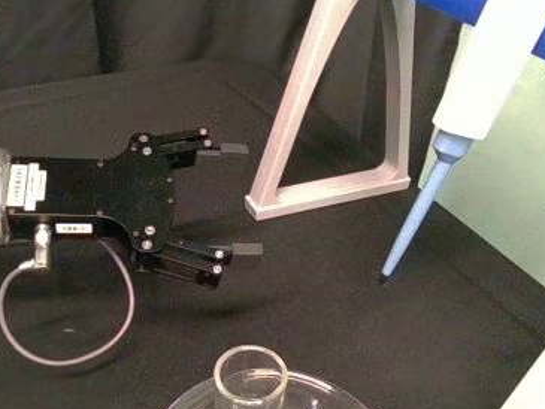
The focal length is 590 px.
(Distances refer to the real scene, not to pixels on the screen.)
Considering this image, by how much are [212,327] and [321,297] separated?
0.297ft

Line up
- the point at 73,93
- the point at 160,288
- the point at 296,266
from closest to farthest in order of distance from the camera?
the point at 160,288 → the point at 296,266 → the point at 73,93

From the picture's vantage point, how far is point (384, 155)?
0.64m

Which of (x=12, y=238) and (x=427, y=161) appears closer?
(x=12, y=238)

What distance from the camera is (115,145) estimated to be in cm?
61.8

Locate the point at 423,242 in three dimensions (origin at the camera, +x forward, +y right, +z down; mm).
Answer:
(522, 128, 34)

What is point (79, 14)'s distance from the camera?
689 millimetres

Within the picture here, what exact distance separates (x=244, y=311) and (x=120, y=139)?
0.944ft

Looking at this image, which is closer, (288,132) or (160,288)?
(160,288)

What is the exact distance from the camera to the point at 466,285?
0.48 m

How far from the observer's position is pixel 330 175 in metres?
0.60

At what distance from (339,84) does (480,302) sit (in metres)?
0.50

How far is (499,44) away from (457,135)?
47mm

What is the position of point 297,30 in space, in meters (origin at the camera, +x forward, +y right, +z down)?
(0.825, 0.032, -0.234)

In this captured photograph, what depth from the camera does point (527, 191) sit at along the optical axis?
0.84 meters

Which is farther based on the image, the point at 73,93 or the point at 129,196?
the point at 73,93

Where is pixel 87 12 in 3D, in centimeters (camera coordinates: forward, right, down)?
(69.3, -22.0, -22.7)

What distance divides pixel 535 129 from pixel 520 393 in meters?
0.57

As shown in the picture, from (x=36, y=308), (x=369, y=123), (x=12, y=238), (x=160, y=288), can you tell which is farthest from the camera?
(x=369, y=123)

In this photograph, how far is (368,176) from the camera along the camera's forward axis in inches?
22.80

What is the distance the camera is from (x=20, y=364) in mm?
365

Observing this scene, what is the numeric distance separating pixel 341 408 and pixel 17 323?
0.28 m

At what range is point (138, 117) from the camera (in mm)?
674
